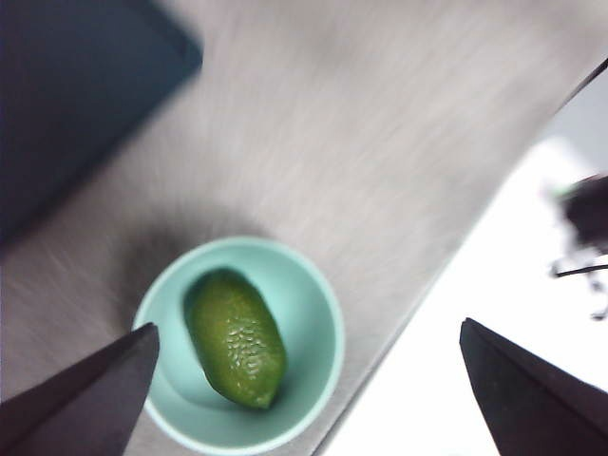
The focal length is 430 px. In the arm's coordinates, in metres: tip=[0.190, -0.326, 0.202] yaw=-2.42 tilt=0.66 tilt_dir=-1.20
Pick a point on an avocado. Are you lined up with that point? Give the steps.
Avocado: at (236, 336)
Spot straight below the gripper: (251, 337)
Offset right in the picture: about -0.009 m
Offset up in the picture: about 0.000 m
Picture right, in the arm's axes = (cos(yaw), sin(yaw)) = (cos(-2.42), sin(-2.42)) = (-0.751, -0.661)
Picture up, in the arm's axes = (-sin(yaw), cos(yaw)) = (0.661, -0.751)
Move = offset right * picture right + offset up * picture up = -0.009 * (-0.751, -0.661) + 0.000 * (0.661, -0.751) = (0.007, 0.006) m
Goal = tip + move = (0.190, -0.326) + (0.007, 0.006) = (0.197, -0.320) m
Length of the move = sqrt(0.007^2 + 0.006^2) = 0.009 m
Lined up (within 0.02 m)? 0.009 < 0.02, so yes
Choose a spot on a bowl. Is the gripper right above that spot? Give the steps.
Bowl: at (313, 314)
Spot straight below the gripper: (251, 337)
Offset right in the picture: about 0.040 m
Offset up in the picture: about 0.014 m
Picture right, in the arm's axes = (cos(yaw), sin(yaw)) = (cos(-2.42), sin(-2.42)) = (-0.751, -0.661)
Picture up, in the arm's axes = (-sin(yaw), cos(yaw)) = (0.661, -0.751)
Move = offset right * picture right + offset up * picture up = 0.040 * (-0.751, -0.661) + 0.014 * (0.661, -0.751) = (-0.021, -0.037) m
Goal = tip + move = (0.190, -0.326) + (-0.021, -0.037) = (0.169, -0.363) m
Length of the move = sqrt((-0.021)^2 + (-0.037)^2) = 0.043 m
Lined up (within 0.02 m)? 0.043 >= 0.02, so no
